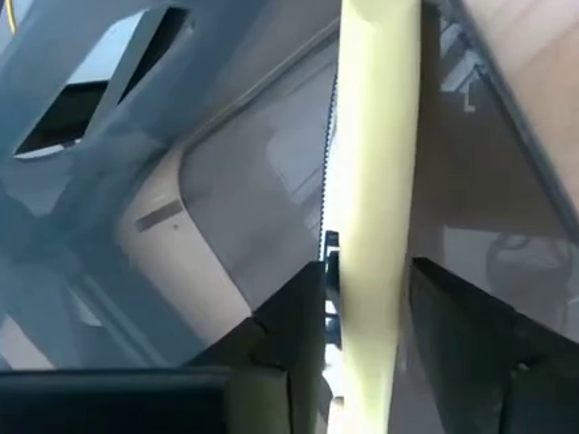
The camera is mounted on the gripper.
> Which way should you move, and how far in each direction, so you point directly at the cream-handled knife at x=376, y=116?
right: 2 mm / up: 40 mm
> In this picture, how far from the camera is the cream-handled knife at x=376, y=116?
95 mm
